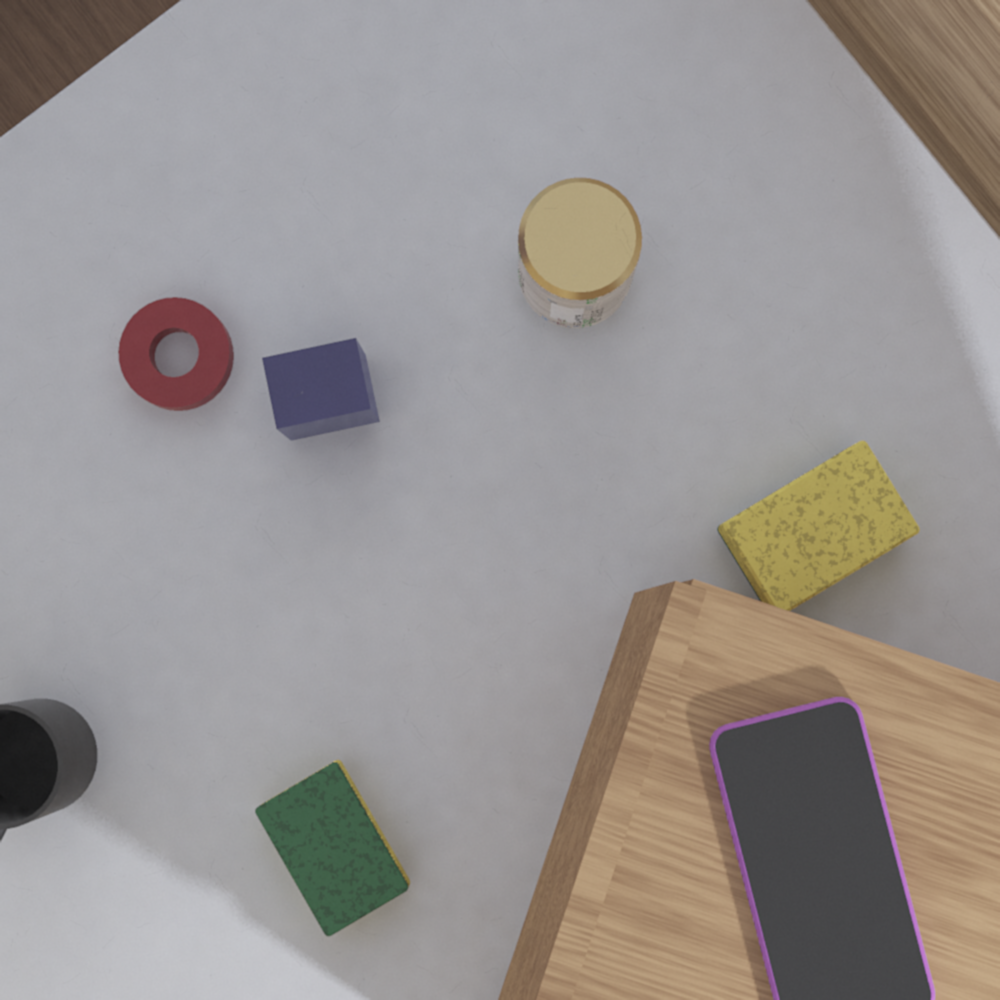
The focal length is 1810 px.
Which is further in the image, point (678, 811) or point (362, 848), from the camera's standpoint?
point (362, 848)

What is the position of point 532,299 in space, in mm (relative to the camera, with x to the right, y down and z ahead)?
(21, -127, 1145)

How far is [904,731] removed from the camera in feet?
2.779

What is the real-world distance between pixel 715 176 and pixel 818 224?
7.4 cm

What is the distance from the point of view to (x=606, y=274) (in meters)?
1.073

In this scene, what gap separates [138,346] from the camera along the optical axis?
45.89 inches

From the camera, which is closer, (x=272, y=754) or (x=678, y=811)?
(x=678, y=811)

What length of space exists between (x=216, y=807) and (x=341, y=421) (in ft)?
0.857

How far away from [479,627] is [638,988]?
36.7 cm

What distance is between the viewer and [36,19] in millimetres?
2005

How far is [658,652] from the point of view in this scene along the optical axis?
851 mm

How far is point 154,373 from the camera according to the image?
45.84 inches

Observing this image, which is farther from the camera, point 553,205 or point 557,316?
point 557,316

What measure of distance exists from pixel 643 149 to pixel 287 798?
478mm

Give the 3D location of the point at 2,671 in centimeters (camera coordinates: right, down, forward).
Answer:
(-32.1, 11.1, 117.1)

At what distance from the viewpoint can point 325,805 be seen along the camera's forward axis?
44.75 inches

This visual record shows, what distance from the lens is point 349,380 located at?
1.110 metres

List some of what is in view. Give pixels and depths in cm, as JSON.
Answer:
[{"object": "block", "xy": [320, 389], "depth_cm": 111.0}, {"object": "sponge", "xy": [818, 528], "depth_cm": 113.0}]
